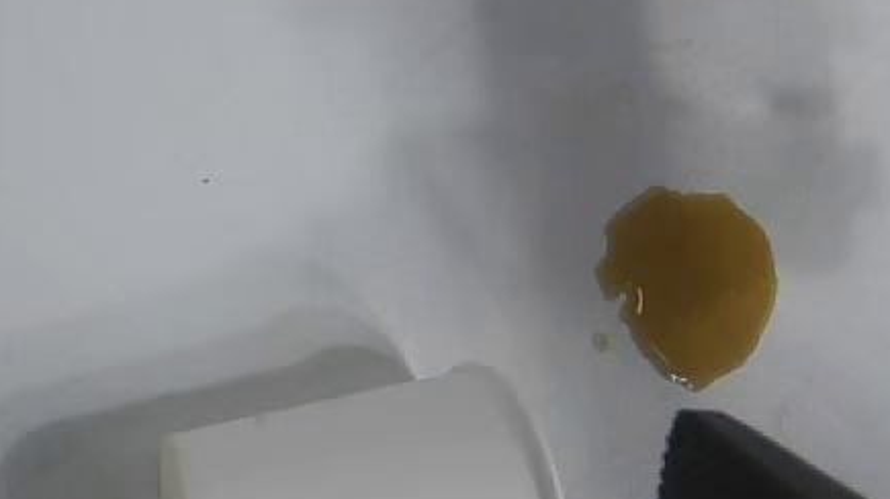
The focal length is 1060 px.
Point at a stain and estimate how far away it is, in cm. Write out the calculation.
Location: (690, 285)
Edge pixels: (640, 194), (747, 358)
Apparent span = √((747 - 640)² + (358 - 194)²) = 196 px
Physical span ≈ 6.1 cm
Depth = focal length × physical span / apparent span = 1060 × 6.1 / 196 = 33.0 cm
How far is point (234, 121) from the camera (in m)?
0.259
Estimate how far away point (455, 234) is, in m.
0.284
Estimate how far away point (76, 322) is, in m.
0.245
